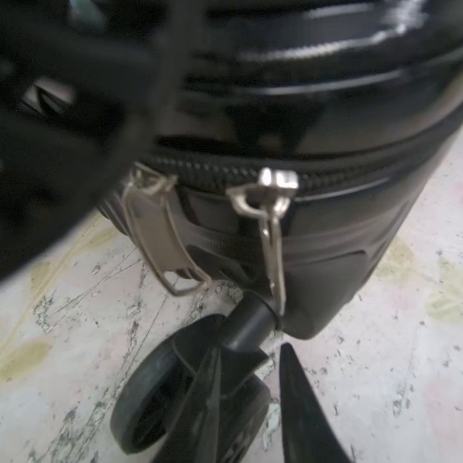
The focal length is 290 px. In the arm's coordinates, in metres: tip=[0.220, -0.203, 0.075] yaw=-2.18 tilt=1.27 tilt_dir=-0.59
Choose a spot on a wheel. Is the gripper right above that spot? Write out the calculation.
Wheel: pixel (243, 413)
Going straight down, the gripper lands at: (256, 386)
Gap right in the image ≈ -0.005 m
Gap up in the image ≈ -0.008 m
Image right, in the arm's axes = (cos(yaw), sin(yaw)) = (cos(-2.18), sin(-2.18)) = (-0.572, -0.820)
Image up, in the arm's axes = (-sin(yaw), cos(yaw)) = (0.820, -0.572)
Move = gap right · image right + gap up · image up = -0.005 · (-0.572, -0.820) + (-0.008) · (0.820, -0.572) = (-0.004, 0.009) m
Goal = tip + move = (0.220, -0.203) + (-0.004, 0.009) = (0.216, -0.194) m
Distance to move = √((-0.004)² + 0.009²) = 0.010 m
Lined up (within 0.02 m)? 0.010 < 0.02, so yes
